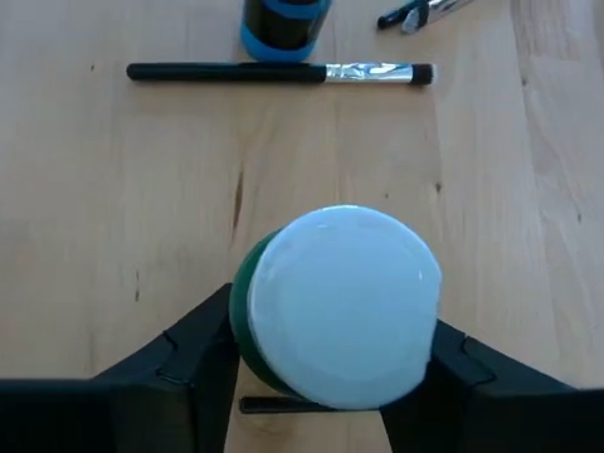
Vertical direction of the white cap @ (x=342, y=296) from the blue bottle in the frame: down
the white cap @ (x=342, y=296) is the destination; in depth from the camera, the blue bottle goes closer
